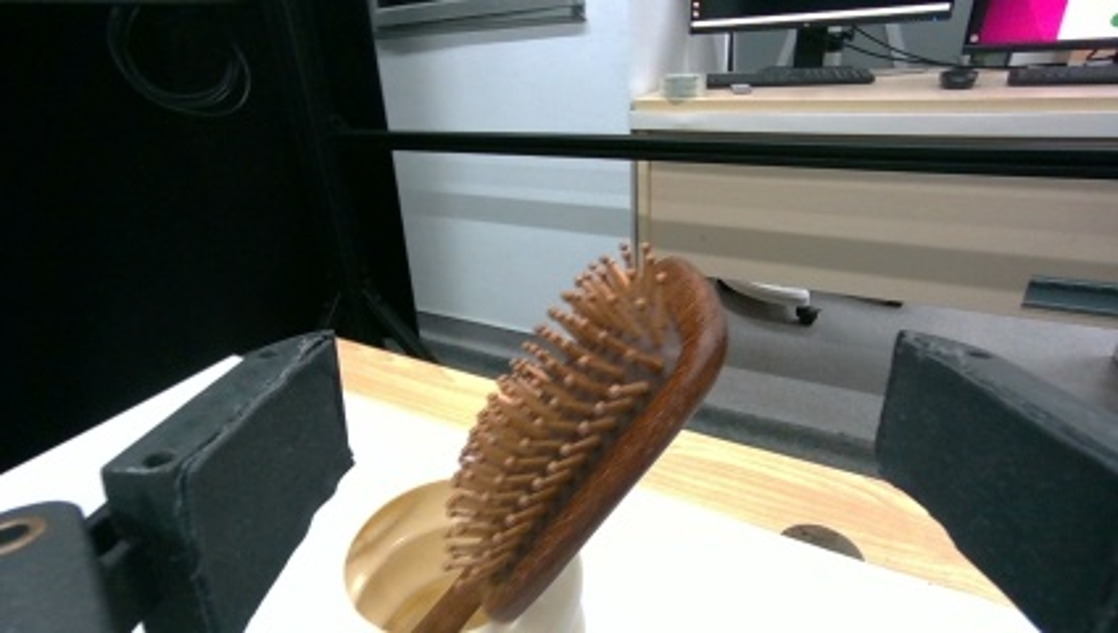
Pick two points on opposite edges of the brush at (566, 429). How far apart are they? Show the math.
Physical size ≈ 12.1 cm
Opposite edges: (456, 568), (695, 269)
Apparent size = √((695 - 456)² + (568 - 269)²) = 383 px
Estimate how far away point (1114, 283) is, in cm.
103.8
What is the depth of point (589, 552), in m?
0.33
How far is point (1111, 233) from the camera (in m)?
1.01
